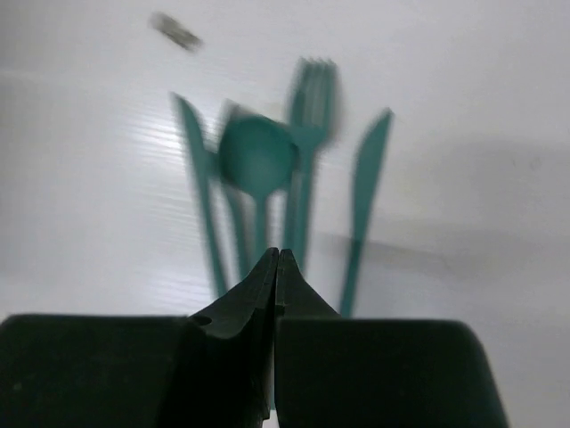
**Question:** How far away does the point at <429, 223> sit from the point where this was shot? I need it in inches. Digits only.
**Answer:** 7.5

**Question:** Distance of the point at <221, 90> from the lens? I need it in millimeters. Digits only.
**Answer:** 205

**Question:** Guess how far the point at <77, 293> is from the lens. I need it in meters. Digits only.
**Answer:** 0.238

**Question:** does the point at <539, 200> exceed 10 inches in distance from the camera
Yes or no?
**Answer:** No

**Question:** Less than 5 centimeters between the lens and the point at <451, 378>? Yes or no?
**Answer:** Yes

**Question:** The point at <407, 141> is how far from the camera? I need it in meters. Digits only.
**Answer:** 0.188

